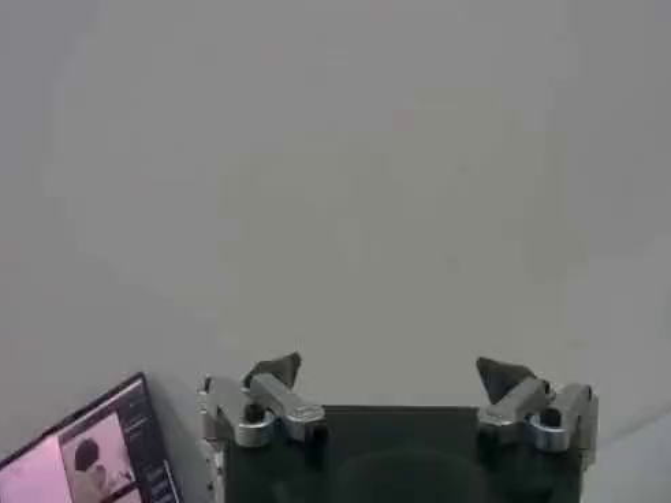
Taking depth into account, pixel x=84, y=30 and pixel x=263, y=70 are 30.8cm apart.
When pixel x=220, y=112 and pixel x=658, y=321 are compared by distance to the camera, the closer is pixel x=658, y=321.
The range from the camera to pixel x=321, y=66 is 66.2cm.
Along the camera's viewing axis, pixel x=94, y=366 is 82.3cm out.
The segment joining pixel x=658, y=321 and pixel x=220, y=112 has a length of 70.5cm.
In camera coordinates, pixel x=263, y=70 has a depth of 68.6cm.
